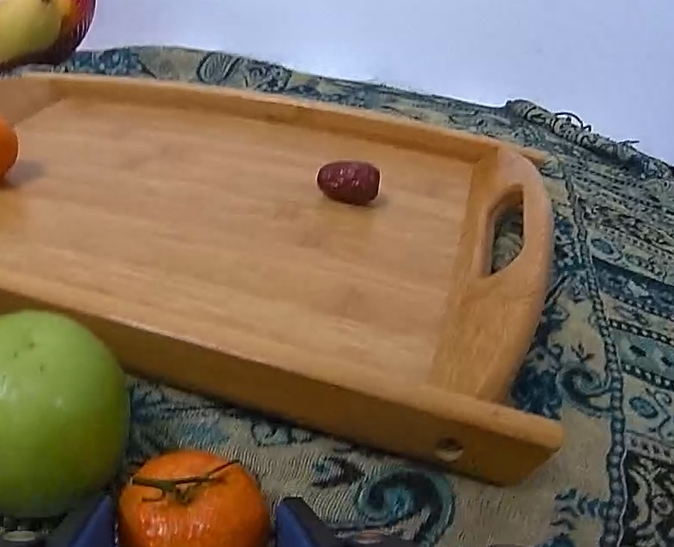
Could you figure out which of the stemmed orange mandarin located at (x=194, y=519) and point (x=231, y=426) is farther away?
Point (x=231, y=426).

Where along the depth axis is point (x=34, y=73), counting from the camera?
About 0.437 metres.

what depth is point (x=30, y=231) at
About 0.270 metres.

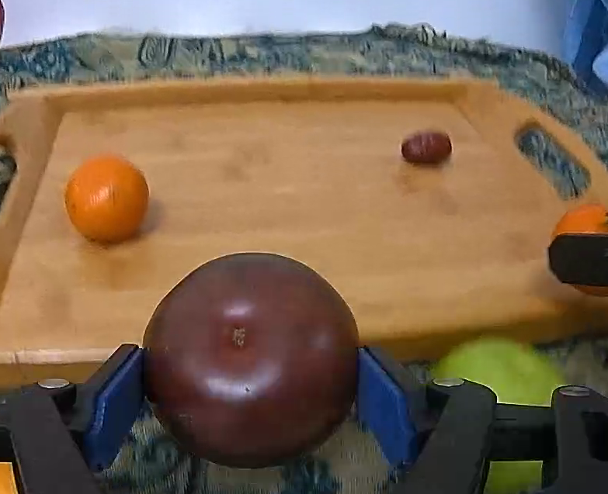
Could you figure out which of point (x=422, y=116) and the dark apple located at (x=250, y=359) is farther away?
Point (x=422, y=116).

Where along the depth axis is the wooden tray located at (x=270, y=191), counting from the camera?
About 0.322 metres.

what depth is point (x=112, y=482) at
About 0.191 metres.

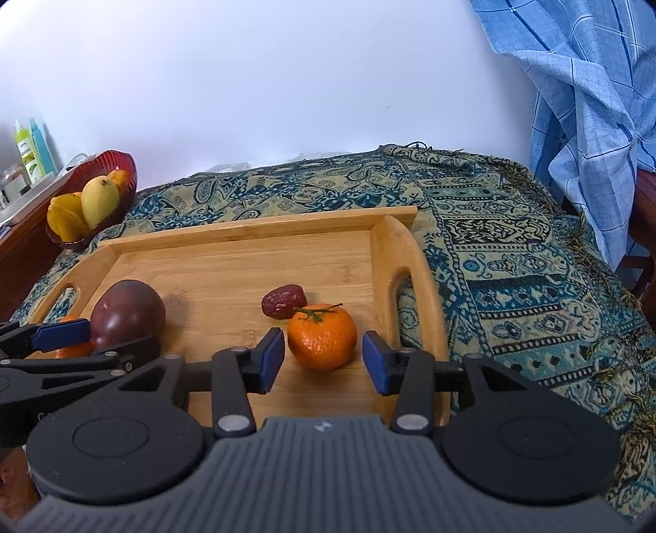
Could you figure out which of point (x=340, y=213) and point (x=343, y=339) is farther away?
Point (x=340, y=213).

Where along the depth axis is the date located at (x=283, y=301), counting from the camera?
About 0.197 metres.

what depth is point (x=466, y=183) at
About 0.348 metres.

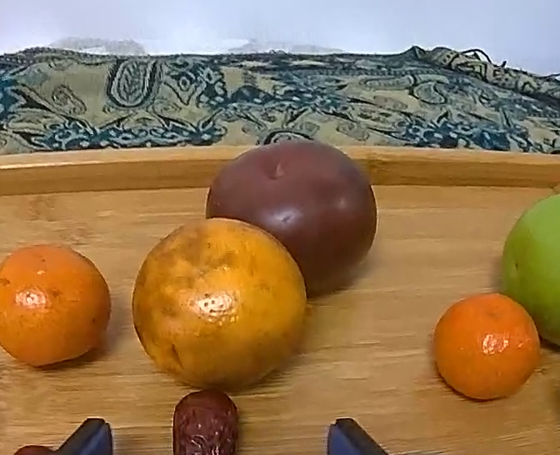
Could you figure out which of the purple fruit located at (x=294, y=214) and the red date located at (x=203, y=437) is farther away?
The purple fruit.

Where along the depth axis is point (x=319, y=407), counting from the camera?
About 0.196 metres.

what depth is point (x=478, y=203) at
About 0.306 metres.

